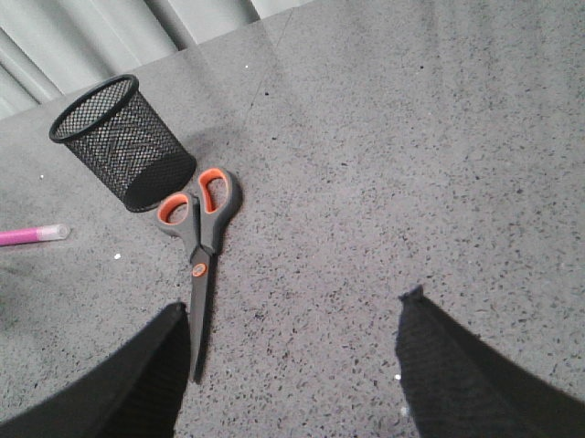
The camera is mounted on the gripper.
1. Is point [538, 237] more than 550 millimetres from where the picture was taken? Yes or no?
no
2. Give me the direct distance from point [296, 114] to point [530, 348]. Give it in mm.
about 296 millimetres
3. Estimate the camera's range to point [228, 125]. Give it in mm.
about 475 millimetres
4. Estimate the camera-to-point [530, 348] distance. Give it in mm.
about 198 millimetres
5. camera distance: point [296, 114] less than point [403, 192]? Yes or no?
no
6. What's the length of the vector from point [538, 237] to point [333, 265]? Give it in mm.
about 114 millimetres
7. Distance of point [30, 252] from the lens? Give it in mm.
about 471 millimetres
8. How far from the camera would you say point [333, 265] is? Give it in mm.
about 280 millimetres
